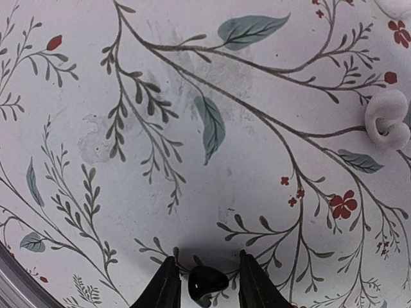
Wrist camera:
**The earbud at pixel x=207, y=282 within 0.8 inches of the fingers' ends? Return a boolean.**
True

